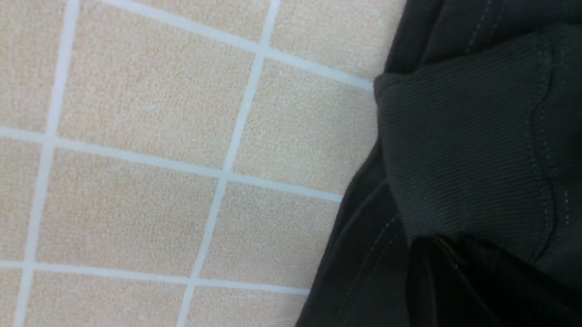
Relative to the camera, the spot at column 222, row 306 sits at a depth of 14.4 centimetres.
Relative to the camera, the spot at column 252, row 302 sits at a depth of 14.7 centimetres.
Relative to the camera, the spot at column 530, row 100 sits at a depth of 11.1 centimetres.
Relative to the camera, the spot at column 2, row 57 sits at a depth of 9.8 centimetres.
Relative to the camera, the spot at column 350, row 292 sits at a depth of 15.0 centimetres.
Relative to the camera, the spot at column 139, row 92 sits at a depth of 11.0 centimetres.
